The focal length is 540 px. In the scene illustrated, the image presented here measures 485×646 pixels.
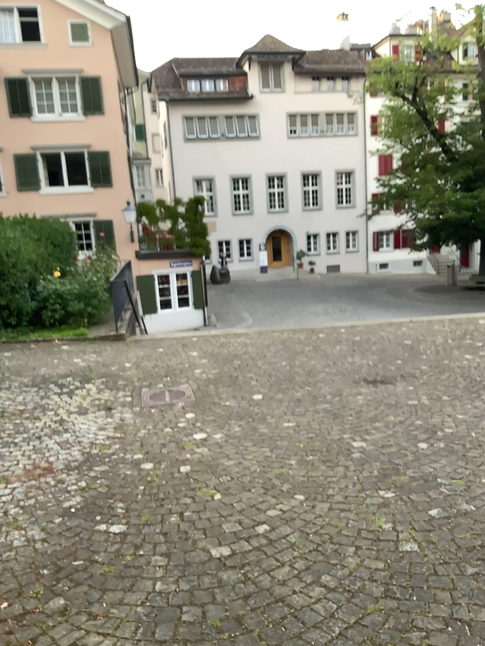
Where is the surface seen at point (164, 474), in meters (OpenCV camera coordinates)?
(-0.57, 1.10, 3.90)

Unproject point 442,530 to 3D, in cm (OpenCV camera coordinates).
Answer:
(106, 112, 290)

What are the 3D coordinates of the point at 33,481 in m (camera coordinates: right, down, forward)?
(-1.49, 1.14, 3.83)

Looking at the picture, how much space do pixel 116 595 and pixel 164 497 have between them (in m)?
1.02

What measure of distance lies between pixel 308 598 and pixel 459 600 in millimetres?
646

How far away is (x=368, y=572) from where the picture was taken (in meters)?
2.56

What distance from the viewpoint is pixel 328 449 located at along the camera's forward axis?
4.18 meters

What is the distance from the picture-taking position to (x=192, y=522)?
316 centimetres

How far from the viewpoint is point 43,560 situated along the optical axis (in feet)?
9.28

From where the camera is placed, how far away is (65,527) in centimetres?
316

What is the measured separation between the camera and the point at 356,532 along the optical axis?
9.61 feet

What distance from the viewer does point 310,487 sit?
11.6ft

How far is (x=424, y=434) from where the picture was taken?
4.35 m

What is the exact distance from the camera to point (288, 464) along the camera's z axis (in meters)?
3.93

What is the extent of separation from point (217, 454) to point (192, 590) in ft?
5.64
